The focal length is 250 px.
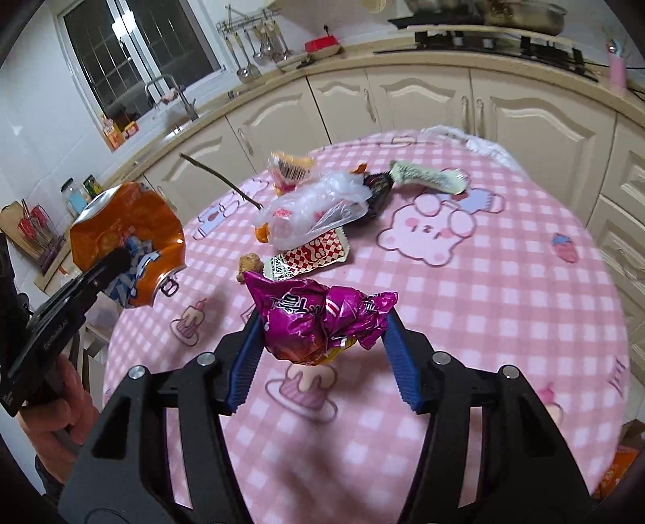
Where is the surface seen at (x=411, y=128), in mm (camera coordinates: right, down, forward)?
(303, -418, 760)

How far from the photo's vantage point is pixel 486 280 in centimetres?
15.1

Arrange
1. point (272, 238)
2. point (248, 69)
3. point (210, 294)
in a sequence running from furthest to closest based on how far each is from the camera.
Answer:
point (248, 69) → point (210, 294) → point (272, 238)

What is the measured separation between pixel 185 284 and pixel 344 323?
23.8 centimetres

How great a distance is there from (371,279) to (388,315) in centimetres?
8.3

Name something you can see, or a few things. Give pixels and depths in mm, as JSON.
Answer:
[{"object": "desk", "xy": [503, 282], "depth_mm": 144}, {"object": "purple wrapper", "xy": [318, 318], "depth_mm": 100}]

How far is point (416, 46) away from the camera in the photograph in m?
0.60

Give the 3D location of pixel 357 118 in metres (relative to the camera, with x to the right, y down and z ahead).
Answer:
(0.140, -0.550, 0.947)

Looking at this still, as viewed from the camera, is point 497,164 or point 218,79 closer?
point 497,164

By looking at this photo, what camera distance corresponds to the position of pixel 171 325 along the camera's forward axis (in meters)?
0.23

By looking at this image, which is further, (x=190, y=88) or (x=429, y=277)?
(x=190, y=88)

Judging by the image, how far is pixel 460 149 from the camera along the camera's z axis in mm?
264

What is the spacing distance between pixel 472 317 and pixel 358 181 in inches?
6.18

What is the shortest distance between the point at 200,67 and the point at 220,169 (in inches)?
36.49

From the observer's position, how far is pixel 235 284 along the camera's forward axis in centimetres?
23.5

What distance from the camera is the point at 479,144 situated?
1.057 ft

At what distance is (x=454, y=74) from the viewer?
477 millimetres

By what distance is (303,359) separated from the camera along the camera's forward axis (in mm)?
104
